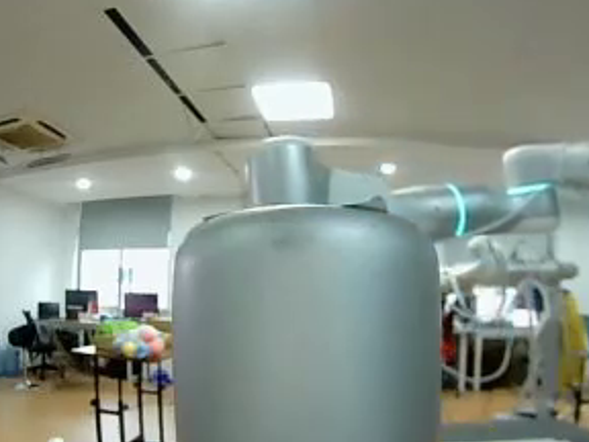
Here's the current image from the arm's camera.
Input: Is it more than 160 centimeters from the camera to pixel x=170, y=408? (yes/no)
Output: yes
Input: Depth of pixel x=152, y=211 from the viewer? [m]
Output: Close to 5.421 meters.
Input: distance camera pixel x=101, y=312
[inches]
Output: It's 202.0 inches away.
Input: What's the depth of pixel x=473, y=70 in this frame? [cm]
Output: 280.8 centimeters from the camera.
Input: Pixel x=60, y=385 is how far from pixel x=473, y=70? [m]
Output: Looks like 5.076 meters.
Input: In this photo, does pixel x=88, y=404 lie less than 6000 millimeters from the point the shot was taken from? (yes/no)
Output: yes
